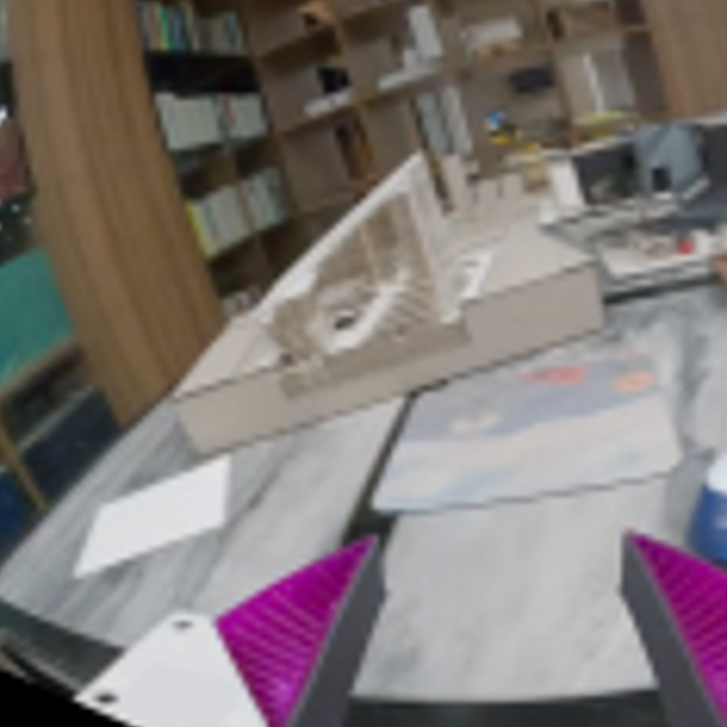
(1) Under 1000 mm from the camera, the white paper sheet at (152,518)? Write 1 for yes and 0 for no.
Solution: 1
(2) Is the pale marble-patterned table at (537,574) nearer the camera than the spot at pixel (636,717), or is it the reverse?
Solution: the spot at pixel (636,717)
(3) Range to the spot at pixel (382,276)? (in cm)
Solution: roughly 70.6 cm
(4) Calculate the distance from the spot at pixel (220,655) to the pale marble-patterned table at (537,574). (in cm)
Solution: roughly 27.6 cm
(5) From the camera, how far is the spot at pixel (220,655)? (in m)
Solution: roughly 0.096 m
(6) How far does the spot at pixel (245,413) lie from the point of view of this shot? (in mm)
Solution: roughly 658 mm
